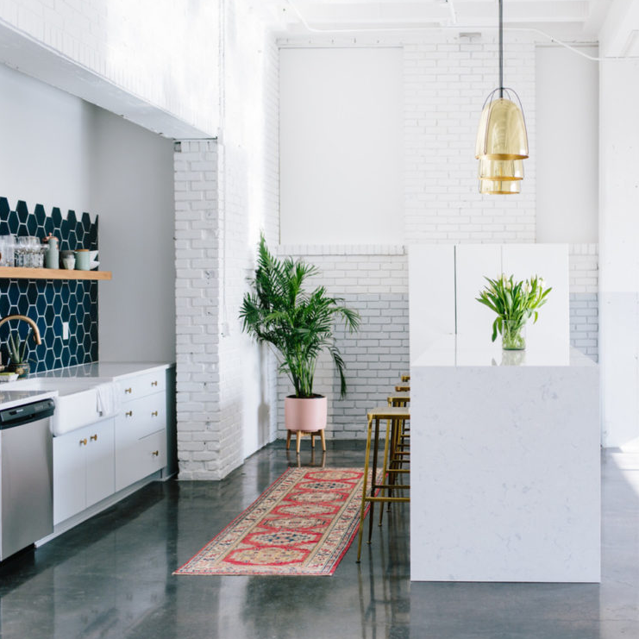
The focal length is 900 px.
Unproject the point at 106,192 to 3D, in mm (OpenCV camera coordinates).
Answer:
(-1856, -1105, 7880)

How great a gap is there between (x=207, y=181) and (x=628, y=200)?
432 centimetres

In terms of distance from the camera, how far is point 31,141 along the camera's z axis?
6.76 metres

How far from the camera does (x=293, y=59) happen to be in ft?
31.7

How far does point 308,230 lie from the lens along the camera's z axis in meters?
9.71

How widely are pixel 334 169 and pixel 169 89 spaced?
364 cm

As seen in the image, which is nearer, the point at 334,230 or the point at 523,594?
the point at 523,594

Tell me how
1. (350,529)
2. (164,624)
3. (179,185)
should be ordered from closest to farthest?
(164,624) → (350,529) → (179,185)

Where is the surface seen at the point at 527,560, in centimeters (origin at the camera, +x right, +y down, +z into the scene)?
(108, 125, 470)

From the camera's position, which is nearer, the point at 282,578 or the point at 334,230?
the point at 282,578

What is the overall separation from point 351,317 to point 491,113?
3993mm

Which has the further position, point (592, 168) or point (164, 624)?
point (592, 168)

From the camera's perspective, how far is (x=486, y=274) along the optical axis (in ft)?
28.4

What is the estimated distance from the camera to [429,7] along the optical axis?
8.95 m

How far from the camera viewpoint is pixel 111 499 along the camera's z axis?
6608 millimetres

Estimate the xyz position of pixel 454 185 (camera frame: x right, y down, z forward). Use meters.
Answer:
(1.42, -1.41, 9.51)

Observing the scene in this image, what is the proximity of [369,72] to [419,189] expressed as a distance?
1358 millimetres

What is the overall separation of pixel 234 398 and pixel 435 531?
11.2 ft

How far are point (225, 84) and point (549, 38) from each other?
12.3ft

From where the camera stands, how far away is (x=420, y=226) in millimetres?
9566

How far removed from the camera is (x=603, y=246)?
9099mm

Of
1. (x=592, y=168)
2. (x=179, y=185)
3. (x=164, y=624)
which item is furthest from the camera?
(x=592, y=168)

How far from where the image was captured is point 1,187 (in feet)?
20.7
